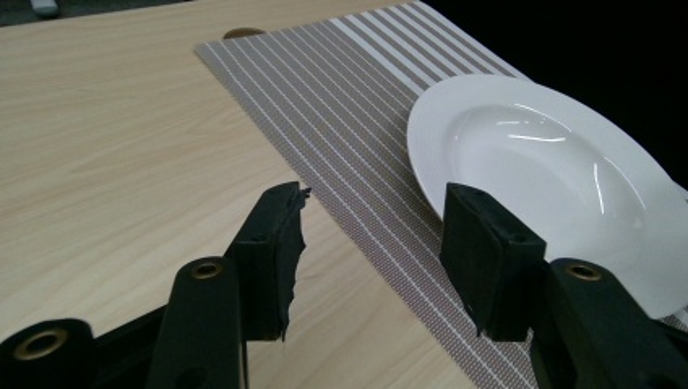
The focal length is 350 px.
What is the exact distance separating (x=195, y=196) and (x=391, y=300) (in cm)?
13.8

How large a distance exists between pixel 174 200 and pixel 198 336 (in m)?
0.19

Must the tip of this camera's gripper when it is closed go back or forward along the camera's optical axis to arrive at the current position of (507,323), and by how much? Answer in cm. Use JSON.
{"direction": "back", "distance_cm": 4.6}

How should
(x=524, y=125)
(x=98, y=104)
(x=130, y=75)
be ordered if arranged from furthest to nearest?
1. (x=524, y=125)
2. (x=130, y=75)
3. (x=98, y=104)

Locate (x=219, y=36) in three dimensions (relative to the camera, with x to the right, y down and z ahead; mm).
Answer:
(-117, -149, 329)

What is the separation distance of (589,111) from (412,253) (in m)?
0.22

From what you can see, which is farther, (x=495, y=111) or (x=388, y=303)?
(x=495, y=111)

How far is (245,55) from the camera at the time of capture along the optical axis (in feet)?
1.05

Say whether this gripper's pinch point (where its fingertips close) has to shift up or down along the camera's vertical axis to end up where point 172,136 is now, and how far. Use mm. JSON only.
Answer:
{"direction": "up", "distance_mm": 48}

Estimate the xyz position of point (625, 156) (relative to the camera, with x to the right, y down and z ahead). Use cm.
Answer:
(23.2, -3.2, 28.8)

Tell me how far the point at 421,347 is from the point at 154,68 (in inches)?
11.30

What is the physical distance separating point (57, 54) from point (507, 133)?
372 mm

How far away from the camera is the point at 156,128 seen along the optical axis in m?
0.25

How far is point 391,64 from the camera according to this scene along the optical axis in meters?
0.36

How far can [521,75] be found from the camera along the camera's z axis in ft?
1.30

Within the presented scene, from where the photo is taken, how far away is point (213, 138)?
0.26m

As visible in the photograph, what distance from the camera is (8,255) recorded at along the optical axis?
182 mm

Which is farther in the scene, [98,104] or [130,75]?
[130,75]

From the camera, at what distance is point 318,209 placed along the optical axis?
0.774 feet

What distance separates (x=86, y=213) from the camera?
20.3cm

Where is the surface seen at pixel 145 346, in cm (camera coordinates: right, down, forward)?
(-3.6, 2.8, 6.4)

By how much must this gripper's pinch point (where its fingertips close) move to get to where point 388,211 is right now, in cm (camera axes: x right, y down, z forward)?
(2.1, 0.4, 13.3)

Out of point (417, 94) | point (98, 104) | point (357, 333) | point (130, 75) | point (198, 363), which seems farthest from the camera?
point (417, 94)

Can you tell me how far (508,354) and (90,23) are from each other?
0.41 meters

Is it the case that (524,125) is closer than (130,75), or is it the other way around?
(130,75)

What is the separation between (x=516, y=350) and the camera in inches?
8.06

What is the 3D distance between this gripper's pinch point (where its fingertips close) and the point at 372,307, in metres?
0.11
